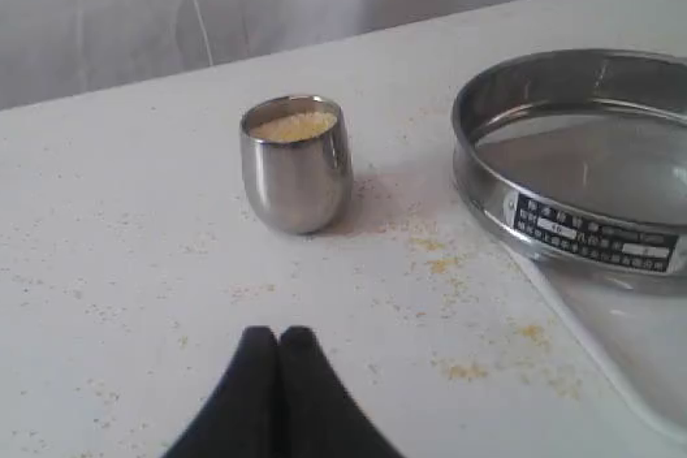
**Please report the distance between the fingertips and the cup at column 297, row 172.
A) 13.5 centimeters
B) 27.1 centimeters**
B

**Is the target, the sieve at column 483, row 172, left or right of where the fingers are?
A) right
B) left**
A

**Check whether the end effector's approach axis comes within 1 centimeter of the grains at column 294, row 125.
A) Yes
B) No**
B

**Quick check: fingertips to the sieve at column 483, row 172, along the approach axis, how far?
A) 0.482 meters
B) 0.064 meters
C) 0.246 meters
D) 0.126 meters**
C

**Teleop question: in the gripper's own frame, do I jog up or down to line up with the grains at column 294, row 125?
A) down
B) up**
A

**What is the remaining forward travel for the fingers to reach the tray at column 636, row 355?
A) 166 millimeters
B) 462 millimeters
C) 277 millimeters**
A

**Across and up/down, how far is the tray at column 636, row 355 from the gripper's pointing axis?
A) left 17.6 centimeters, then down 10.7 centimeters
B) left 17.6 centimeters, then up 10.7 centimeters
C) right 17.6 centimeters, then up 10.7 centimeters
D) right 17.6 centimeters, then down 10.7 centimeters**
D

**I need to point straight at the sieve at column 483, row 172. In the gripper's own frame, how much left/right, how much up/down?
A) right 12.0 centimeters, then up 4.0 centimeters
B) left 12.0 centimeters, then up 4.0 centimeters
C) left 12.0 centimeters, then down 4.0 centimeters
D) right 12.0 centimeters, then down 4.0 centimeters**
D

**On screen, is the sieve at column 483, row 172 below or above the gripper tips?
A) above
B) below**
A

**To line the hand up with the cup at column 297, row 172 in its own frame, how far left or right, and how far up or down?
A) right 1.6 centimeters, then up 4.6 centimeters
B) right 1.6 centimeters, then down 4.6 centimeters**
B

